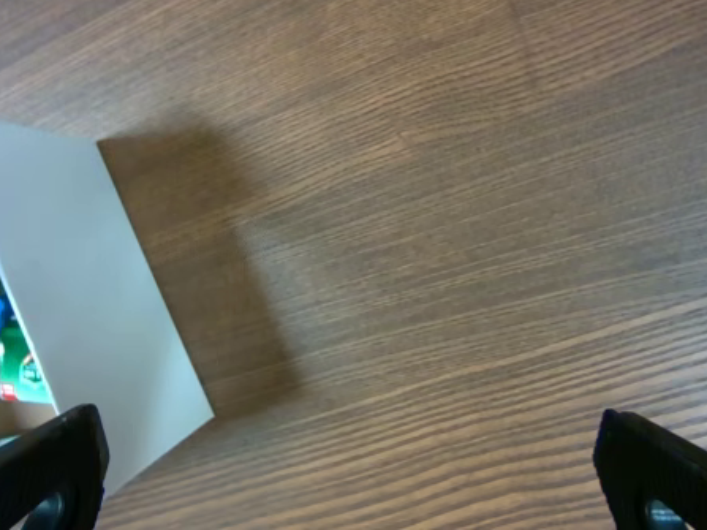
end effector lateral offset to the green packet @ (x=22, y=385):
Left: 203 mm.
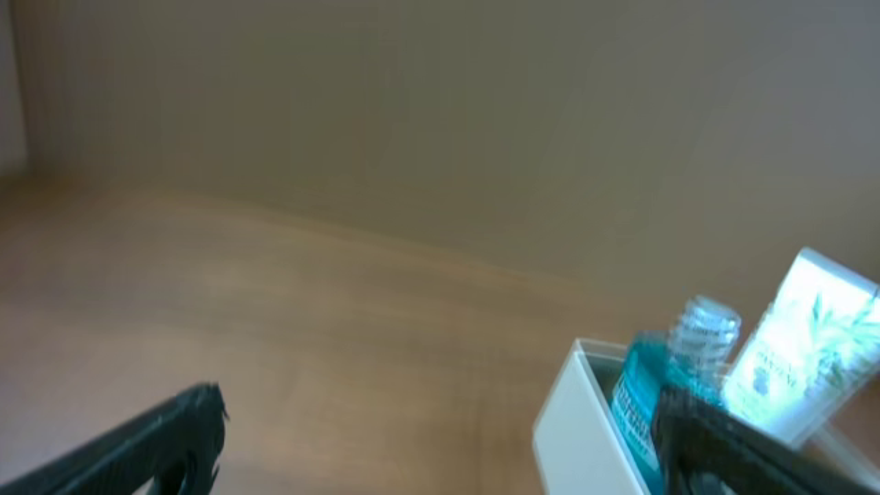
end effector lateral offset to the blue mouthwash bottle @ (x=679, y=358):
Right: 153 mm.
